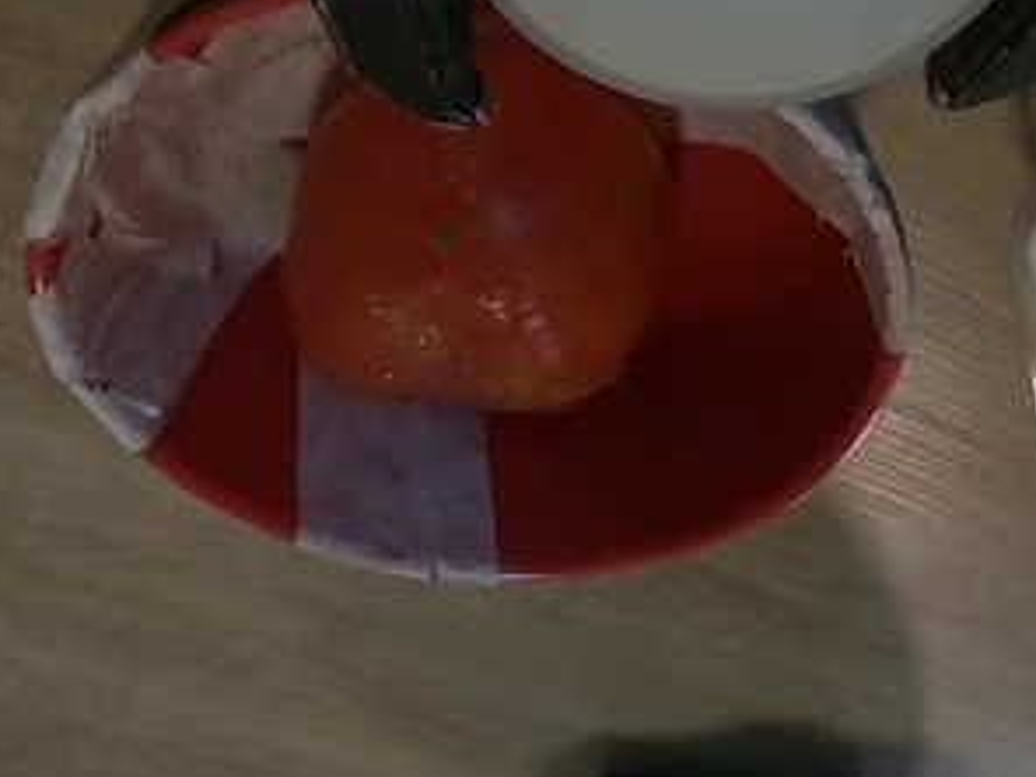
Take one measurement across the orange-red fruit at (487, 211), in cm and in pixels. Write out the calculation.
True span ≈ 6.5 cm
Opposite edges: (294, 187), (673, 236)
Span in pixels = √((673 − 294)² + (236 − 187)²) = 382 px
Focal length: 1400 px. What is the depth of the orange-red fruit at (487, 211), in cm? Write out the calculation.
Distance = focal length × true span ÷ span in pixels = 1400 × 6.5 ÷ 382 = 23.8 cm
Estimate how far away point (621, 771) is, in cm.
47.0
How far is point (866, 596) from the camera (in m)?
0.384
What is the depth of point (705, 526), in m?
0.234
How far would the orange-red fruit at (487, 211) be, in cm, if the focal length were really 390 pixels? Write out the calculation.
Distance = focal length × true span ÷ span in pixels = 390 × 6.5 ÷ 382 = 6.6 cm
